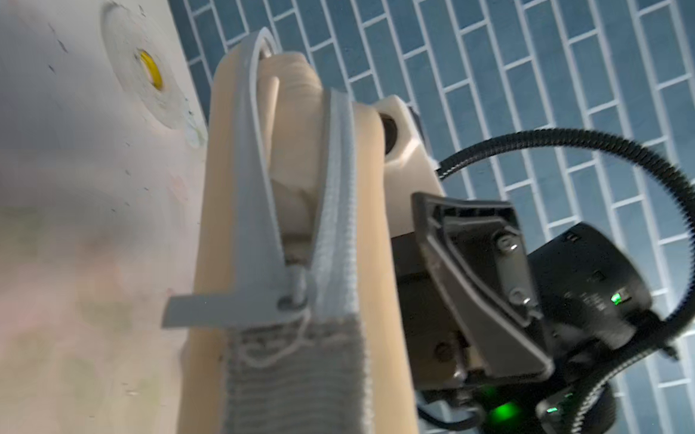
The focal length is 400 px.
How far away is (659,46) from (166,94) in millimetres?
628

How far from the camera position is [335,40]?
2.021ft

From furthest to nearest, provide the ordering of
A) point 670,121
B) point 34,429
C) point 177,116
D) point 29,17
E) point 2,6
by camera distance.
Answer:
point 670,121, point 177,116, point 29,17, point 2,6, point 34,429

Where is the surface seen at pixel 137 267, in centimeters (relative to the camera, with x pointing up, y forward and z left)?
(-3.8, 29.9, 16.9)

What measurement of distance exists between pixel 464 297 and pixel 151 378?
9.60 inches

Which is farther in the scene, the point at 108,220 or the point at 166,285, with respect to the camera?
the point at 166,285

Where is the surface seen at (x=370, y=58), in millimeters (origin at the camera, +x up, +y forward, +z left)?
(215, 615, -28)

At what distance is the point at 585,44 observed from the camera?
23.77 inches

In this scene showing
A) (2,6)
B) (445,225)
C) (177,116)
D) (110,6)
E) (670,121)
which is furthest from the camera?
(670,121)

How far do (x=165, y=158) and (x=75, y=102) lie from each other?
12.4cm

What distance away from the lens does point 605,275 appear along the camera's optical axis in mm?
219

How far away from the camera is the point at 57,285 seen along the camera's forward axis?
0.218m

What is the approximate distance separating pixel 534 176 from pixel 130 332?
554 mm

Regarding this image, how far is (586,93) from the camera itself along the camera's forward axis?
0.606 meters

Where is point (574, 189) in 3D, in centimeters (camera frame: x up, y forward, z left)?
(3.2, 61.1, -30.7)

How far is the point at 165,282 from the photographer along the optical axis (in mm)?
333

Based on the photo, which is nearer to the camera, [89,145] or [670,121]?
[89,145]

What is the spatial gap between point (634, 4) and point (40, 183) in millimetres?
709

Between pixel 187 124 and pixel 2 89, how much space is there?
270 mm

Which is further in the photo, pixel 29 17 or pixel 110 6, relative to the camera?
pixel 110 6

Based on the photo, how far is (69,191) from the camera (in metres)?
0.252

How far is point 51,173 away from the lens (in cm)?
24.0

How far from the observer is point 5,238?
19.3cm
